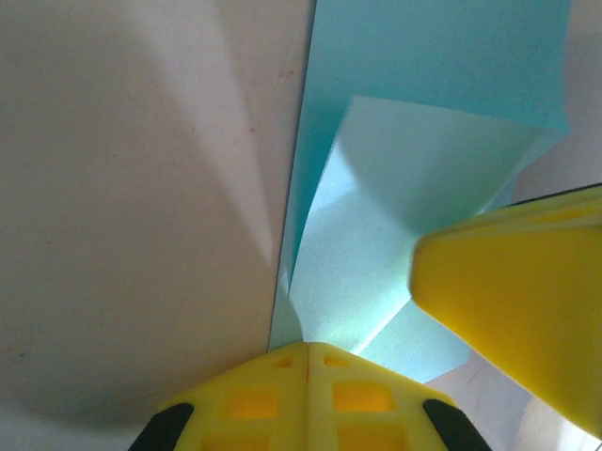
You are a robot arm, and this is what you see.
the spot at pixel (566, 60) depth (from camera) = 0.13 m
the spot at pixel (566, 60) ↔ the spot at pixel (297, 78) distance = 0.12 m
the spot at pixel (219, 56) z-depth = 0.06 m
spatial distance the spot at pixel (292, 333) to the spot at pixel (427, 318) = 0.06 m
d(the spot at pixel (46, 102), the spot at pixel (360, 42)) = 0.06 m
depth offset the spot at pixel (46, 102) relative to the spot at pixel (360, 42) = -0.03 m
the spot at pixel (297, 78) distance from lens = 0.07 m
